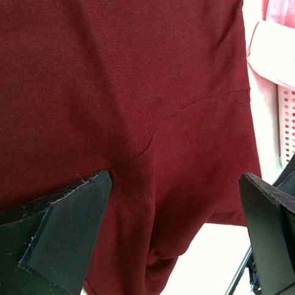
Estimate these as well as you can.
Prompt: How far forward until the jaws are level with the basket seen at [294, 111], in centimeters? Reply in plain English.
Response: Along the gripper's pointing direction, the basket seen at [294, 111] lies ahead of the fingertips by 18.9 cm.

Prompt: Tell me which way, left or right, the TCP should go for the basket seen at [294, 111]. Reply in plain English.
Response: Aligning the TCP with the basket seen at [294, 111] requires a shift to the right.

